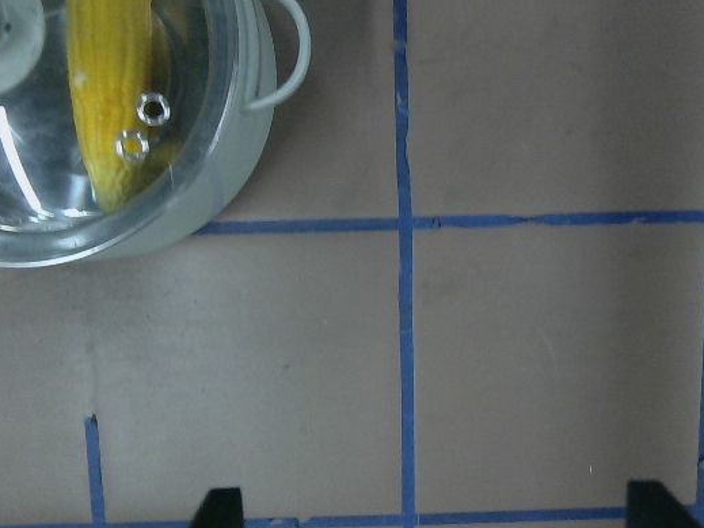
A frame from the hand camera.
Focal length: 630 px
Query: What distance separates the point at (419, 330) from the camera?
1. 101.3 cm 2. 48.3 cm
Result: 2.
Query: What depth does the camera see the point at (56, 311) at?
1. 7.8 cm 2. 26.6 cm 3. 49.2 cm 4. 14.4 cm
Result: 3.
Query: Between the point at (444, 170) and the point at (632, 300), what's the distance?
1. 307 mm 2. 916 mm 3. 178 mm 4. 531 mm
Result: 3.
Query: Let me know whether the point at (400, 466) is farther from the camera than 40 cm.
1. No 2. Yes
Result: 2.
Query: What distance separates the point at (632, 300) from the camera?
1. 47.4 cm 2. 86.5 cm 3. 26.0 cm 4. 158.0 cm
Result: 1.
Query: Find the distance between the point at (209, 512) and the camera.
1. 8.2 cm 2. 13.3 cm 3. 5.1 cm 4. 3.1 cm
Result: 2.
